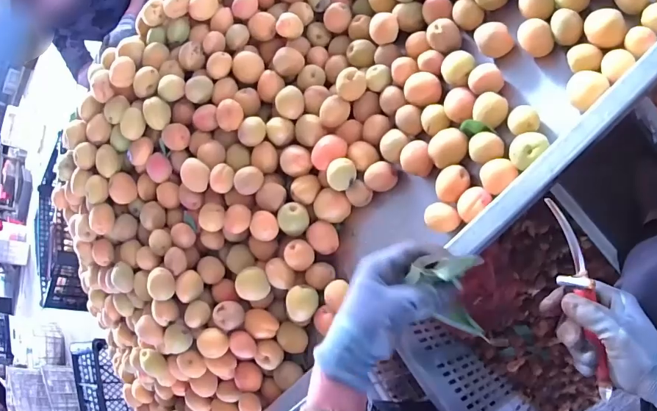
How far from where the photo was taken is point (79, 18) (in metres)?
1.341

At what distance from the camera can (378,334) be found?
37.8 cm

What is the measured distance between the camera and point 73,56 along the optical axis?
138.6 centimetres

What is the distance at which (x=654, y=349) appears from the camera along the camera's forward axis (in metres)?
0.274

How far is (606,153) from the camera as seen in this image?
2.306 ft

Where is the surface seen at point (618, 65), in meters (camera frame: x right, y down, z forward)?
(0.293, -0.147, 0.381)

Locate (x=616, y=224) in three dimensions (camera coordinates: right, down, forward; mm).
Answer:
(561, 44, 760)

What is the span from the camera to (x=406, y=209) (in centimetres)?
58.6

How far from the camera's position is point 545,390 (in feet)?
2.485

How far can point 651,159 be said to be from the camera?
0.615 metres

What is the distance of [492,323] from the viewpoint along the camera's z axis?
2.506 ft

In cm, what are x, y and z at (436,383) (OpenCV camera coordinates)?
(15.7, 28.6, 67.0)
